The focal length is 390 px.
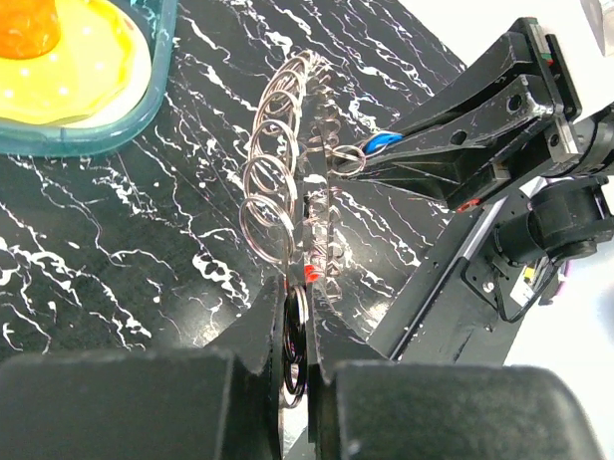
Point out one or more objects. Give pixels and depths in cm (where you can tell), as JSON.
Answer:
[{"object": "keys", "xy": [267, 183]}, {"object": "blue-headed key", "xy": [382, 143], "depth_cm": 23.7}]

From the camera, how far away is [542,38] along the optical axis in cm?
19.9

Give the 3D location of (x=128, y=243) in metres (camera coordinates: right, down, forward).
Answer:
(-0.181, 0.014, 0.390)

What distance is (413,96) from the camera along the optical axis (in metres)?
0.605

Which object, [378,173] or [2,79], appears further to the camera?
[2,79]

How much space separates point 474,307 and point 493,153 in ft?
1.105

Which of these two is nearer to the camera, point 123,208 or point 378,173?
point 378,173

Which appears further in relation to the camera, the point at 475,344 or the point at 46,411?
the point at 475,344

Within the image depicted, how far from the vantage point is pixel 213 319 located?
0.391 metres

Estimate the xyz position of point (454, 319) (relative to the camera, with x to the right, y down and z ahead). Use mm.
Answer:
(184, 112, 486)

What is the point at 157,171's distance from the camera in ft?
1.398

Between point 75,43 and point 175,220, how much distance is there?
0.225 metres

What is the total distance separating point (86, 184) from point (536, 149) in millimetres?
397

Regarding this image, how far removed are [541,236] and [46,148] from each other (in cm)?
53.5

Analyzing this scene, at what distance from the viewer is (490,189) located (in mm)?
239

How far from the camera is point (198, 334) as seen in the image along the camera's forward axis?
38.2cm

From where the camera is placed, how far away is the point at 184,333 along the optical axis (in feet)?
1.240

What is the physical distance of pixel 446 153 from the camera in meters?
0.237
